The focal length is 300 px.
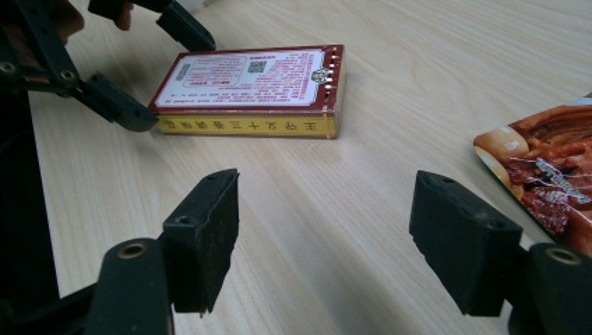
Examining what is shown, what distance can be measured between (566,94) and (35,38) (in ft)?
0.930

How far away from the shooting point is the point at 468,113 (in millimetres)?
175

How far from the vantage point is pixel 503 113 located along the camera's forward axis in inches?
6.71

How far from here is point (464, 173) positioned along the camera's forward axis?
0.508ft

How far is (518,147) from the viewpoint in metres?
0.151

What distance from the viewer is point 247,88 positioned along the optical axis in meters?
0.186

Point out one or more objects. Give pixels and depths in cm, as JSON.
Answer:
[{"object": "box", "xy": [253, 87], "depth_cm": 18.6}]

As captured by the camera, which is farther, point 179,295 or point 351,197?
point 351,197

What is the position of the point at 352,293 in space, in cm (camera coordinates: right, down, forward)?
(2.5, 5.6, 13.3)

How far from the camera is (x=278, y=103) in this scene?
0.174 meters

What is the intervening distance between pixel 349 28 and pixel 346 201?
0.153m

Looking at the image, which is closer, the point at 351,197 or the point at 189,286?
the point at 189,286

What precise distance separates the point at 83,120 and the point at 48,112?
0.043 m

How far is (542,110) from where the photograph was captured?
6.58 inches

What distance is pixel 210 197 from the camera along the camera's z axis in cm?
7.9

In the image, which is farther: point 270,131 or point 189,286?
point 270,131

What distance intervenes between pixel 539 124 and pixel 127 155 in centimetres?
24.7

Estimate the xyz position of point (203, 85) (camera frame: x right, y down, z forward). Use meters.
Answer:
(-0.060, -0.053, 0.196)
